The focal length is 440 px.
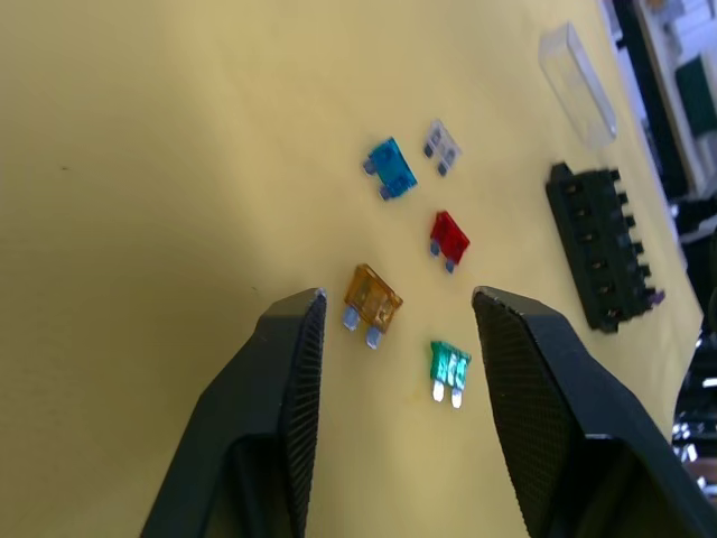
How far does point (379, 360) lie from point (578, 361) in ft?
0.237

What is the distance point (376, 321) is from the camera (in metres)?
0.132

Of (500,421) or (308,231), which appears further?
(308,231)

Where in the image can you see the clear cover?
[577,86]

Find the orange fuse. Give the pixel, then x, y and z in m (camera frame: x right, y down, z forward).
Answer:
[372,304], at (0.004, 0.011, 0.132)

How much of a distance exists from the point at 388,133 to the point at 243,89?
0.059 metres

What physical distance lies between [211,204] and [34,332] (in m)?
0.045

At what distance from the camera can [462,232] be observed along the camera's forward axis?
172 millimetres

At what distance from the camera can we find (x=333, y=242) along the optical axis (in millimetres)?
130

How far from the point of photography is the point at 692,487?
0.053m

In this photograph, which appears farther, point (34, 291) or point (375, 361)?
point (375, 361)

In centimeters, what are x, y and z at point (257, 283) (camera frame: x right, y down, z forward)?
(-2.5, 0.4, 11.0)

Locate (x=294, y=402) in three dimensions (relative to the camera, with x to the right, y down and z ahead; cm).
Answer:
(-0.9, 1.9, 6.3)

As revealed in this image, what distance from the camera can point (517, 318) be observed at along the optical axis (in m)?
0.076

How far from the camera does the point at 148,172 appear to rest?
9.8 centimetres

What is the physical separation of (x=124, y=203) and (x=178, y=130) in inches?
0.92

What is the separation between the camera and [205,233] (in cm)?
10.5

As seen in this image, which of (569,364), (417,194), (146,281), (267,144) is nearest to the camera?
(569,364)

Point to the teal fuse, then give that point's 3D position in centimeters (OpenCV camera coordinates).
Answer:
(450, 364), at (3.1, 3.3, 14.8)

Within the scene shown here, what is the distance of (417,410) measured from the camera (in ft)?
0.452
